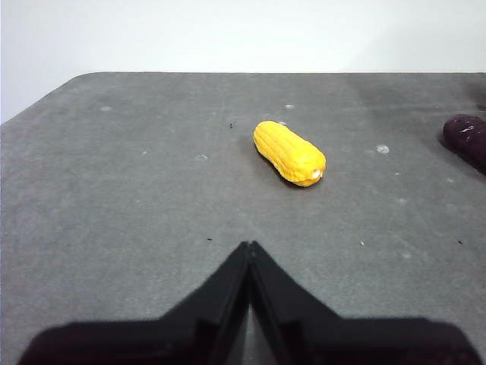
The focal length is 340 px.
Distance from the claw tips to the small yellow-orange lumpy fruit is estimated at 0.256 meters.
